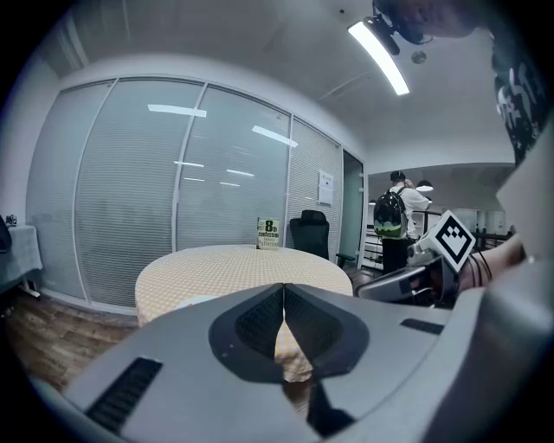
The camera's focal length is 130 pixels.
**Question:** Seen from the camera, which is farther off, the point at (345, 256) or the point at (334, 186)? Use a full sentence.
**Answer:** Between the point at (334, 186) and the point at (345, 256), the one that lies farther from the camera is the point at (334, 186).

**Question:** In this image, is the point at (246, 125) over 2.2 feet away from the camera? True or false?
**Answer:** True.

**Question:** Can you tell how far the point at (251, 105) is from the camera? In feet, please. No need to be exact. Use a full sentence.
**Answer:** From the viewpoint of this photo, the point at (251, 105) is 4 feet away.

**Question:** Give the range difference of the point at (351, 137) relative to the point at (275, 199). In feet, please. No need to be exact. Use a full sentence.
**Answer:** The distance from the camera to the point at (351, 137) exceeds that to the point at (275, 199) by 3 feet.

